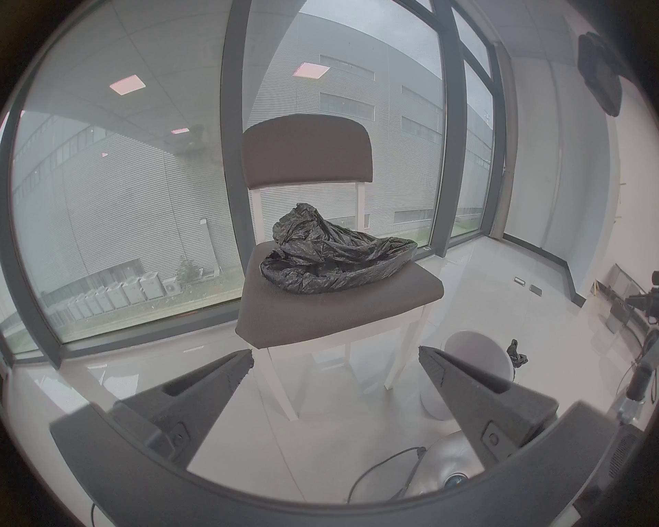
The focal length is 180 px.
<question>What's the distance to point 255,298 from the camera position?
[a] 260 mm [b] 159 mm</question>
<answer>a</answer>
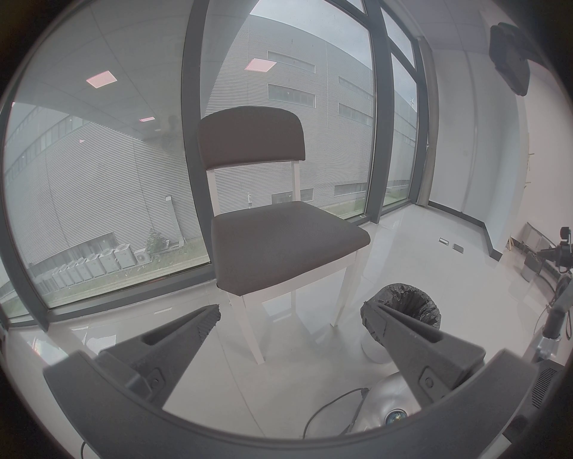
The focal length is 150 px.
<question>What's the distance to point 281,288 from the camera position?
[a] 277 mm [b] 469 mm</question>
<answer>a</answer>
